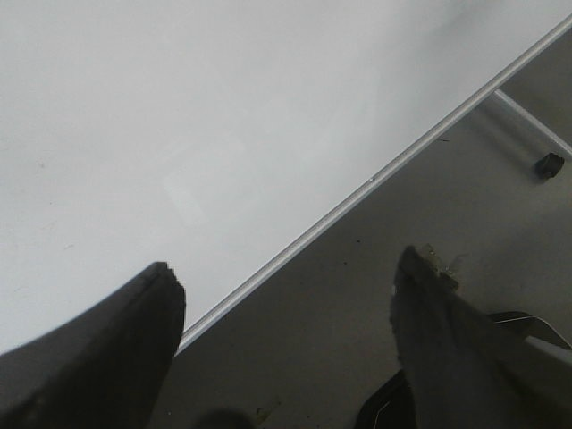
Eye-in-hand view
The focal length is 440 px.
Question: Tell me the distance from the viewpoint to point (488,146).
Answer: It's roughly 122.6 cm from the lens.

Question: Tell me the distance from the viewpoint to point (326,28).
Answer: It's roughly 36.9 cm from the lens.

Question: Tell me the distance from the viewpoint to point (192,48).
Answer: It's roughly 31.6 cm from the lens.

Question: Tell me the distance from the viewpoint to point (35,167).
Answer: It's roughly 29.8 cm from the lens.

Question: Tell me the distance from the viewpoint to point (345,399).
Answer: It's roughly 102.7 cm from the lens.

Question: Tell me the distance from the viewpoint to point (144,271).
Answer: It's roughly 10.6 cm from the lens.

